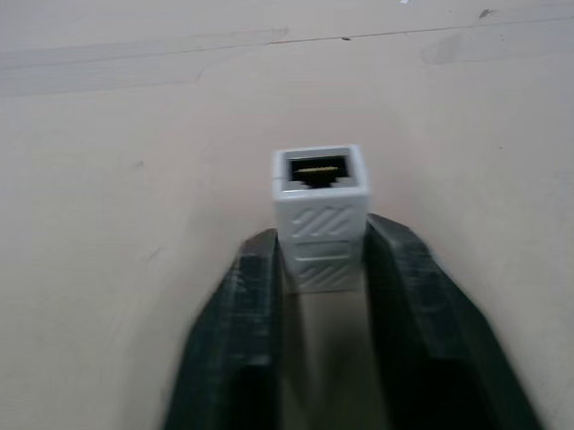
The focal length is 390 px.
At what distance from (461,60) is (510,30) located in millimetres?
43

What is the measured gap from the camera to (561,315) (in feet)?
0.305

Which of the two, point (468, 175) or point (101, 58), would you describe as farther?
point (101, 58)

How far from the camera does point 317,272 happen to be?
0.096m

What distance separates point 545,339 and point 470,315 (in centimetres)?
4.2

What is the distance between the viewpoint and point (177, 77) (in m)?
0.187

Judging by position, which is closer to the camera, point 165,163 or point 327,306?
point 327,306

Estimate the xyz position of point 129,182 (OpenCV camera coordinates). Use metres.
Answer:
(-0.054, -0.011, 0.132)

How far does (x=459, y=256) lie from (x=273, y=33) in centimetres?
16.4

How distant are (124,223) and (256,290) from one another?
0.068 metres

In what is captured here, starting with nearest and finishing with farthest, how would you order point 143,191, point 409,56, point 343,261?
point 343,261 → point 143,191 → point 409,56

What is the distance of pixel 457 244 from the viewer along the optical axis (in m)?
0.109

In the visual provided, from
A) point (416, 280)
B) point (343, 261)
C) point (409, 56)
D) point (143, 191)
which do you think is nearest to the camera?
point (416, 280)

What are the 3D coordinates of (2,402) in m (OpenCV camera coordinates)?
(-0.065, 0.043, 0.087)

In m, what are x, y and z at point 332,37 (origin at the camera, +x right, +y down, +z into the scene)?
(0.024, -0.094, 0.204)

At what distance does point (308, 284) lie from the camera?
98 mm

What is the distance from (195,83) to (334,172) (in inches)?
4.55

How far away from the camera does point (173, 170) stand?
5.30 inches

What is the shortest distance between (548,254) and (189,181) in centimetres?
10.9

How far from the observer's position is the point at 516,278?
100mm

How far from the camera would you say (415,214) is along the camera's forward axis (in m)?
0.116

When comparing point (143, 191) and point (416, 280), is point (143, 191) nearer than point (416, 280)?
No

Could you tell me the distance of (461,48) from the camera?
188 mm
